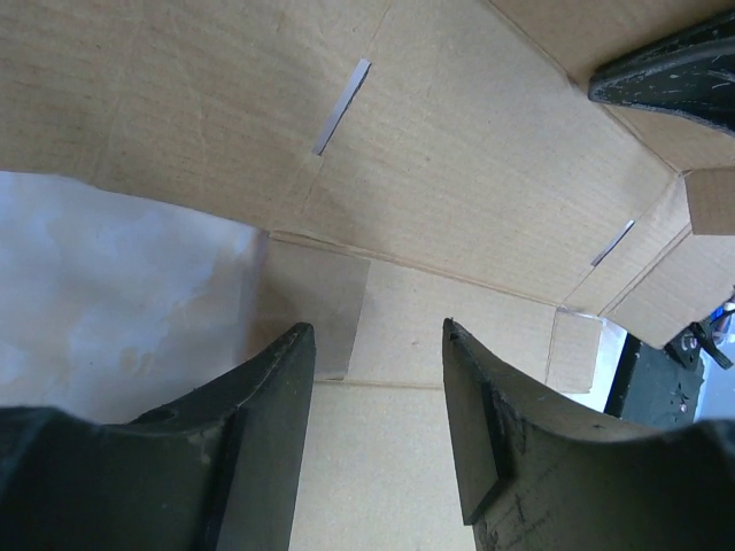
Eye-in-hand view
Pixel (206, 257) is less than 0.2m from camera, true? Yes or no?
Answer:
Yes.
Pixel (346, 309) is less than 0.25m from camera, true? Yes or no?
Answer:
Yes.
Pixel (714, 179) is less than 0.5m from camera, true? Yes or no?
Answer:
Yes.
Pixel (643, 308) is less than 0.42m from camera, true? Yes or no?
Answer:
Yes.
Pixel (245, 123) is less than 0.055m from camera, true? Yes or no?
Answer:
No.
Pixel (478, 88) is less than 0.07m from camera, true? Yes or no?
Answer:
No.
